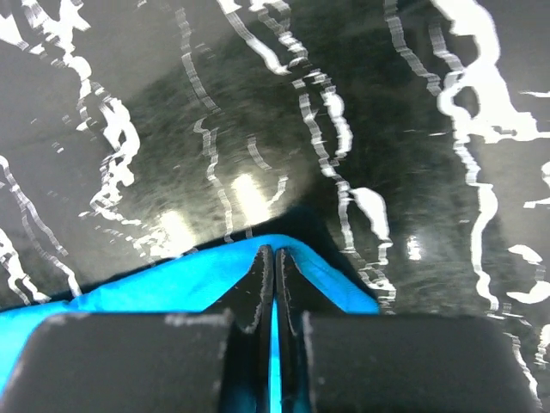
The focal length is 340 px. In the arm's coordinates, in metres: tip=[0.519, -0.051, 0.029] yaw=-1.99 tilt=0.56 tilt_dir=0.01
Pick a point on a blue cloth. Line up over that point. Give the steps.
Blue cloth: pixel (187, 283)
Spot straight below the gripper: (282, 238)
Gap right in the picture ≈ -0.051 m
Gap up in the picture ≈ -0.030 m
Picture right, in the arm's axes = (cos(yaw), sin(yaw)) = (cos(-1.99), sin(-1.99)) = (-0.407, -0.913)
Picture up, in the arm's axes = (-sin(yaw), cos(yaw)) = (0.913, -0.407)
Move = gap right × picture right + gap up × picture up = -0.051 × (-0.407, -0.913) + (-0.030) × (0.913, -0.407) = (-0.007, 0.059) m
New position = tip + move = (0.519, -0.051) + (-0.007, 0.059) = (0.512, 0.008) m
Length of the move = √((-0.007)² + 0.059²) = 0.059 m
Lined up already (within 0.02 m)? 0.059 ≥ 0.02, so no
